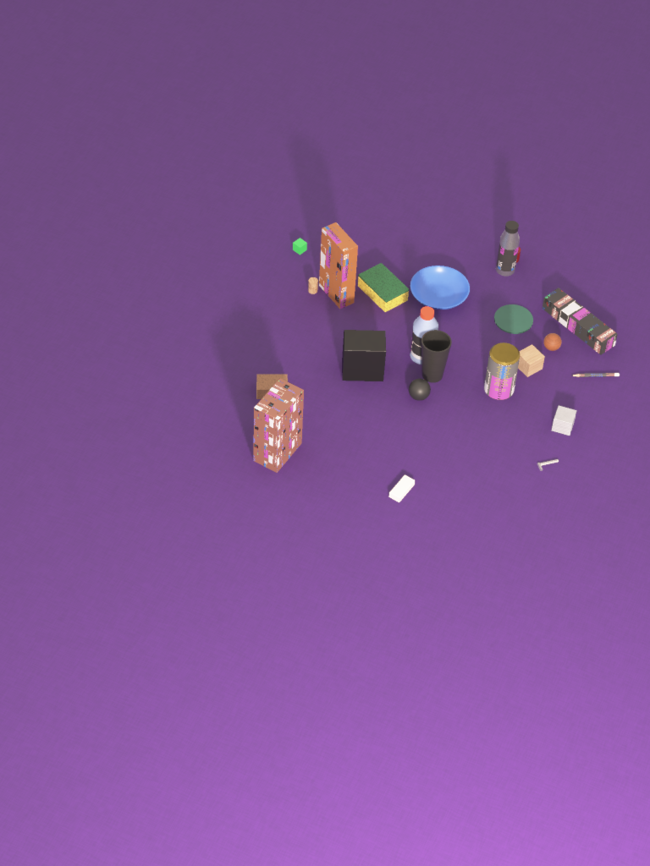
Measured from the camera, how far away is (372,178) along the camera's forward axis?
4.57m

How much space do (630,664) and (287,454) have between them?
0.84 metres

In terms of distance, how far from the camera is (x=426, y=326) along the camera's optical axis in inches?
161.30

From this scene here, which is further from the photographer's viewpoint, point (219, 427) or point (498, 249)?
point (498, 249)

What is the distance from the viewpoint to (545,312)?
169.17 inches

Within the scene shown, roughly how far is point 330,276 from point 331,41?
36.71 inches

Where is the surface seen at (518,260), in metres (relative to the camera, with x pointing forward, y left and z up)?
(4.393, -0.453, 0.406)

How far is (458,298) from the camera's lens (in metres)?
4.30

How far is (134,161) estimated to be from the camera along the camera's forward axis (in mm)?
4572

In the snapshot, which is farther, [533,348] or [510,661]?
[533,348]

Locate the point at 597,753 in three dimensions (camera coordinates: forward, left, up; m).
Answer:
(3.557, -0.516, -0.609)

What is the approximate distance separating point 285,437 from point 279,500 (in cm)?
13.2

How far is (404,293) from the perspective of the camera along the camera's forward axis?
4275 millimetres

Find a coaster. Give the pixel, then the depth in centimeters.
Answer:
(513, 319), 427.4 centimeters

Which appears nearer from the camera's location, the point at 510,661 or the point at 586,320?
the point at 510,661

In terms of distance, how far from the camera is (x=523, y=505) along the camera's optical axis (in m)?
3.94

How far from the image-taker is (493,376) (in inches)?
160.12

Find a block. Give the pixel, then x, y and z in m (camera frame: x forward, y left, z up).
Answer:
(401, 488), at (3.929, -0.161, -0.116)

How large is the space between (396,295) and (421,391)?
29.3 cm
